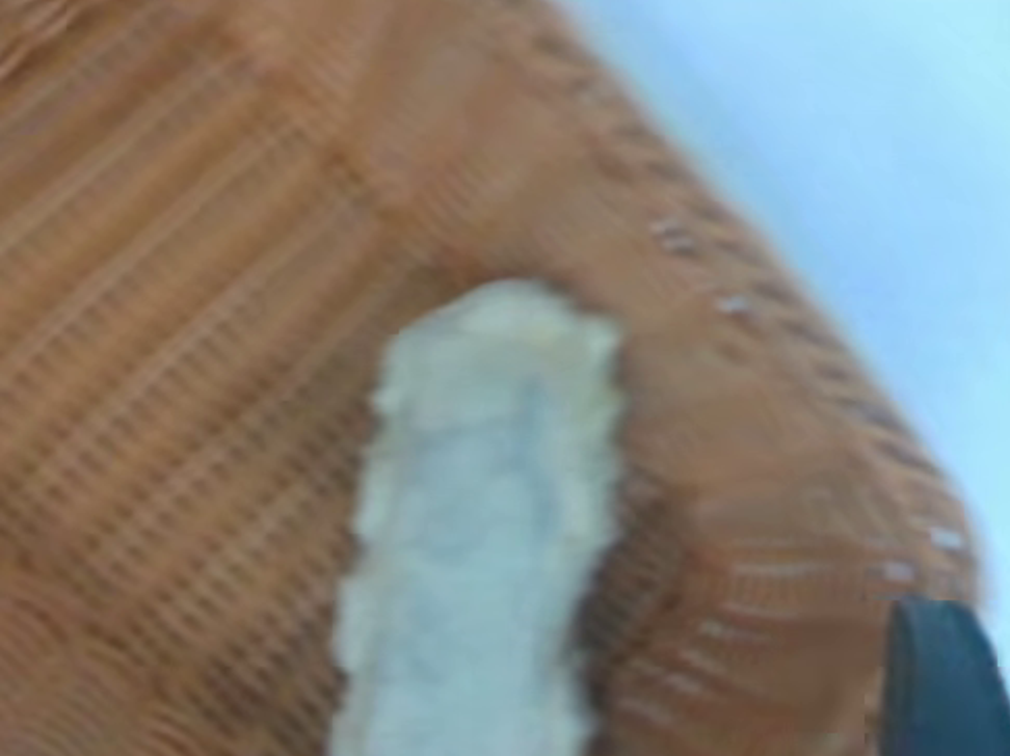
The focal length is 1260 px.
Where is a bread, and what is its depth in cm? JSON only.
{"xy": [481, 557], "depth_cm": 30.4}
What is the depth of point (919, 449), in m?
0.312
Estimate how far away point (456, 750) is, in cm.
29.8
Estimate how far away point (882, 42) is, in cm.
40.6
